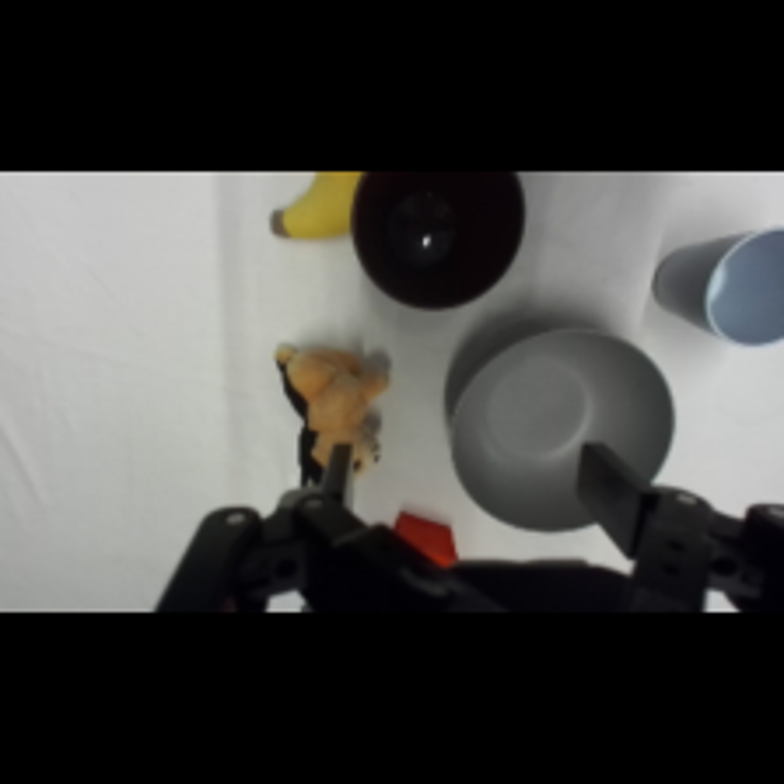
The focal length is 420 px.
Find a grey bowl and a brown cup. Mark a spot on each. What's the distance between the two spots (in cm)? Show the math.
Grey bowl: at (558, 425), depth ≈ 39.9 cm
Brown cup: at (439, 236), depth ≈ 35.1 cm
Difference in the image plane ≈ 19.9 cm
Depth difference = 39.9 − 35.1 = 4.8 cm
Total distance = √(difference in the image plane² + depth difference²) = √(19.9² + 4.8²) = 20.5 cm
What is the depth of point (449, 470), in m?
0.422
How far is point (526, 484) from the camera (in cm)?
39.4
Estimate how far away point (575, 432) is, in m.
0.400
